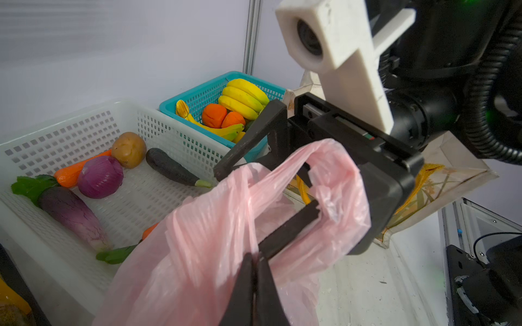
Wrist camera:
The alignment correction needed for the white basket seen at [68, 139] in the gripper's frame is 35.4 centimeters left and 3.6 centimeters down.
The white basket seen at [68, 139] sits 44.8 centimeters from the gripper's fingertips.
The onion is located 35.2 centimeters from the end effector's fingertips.
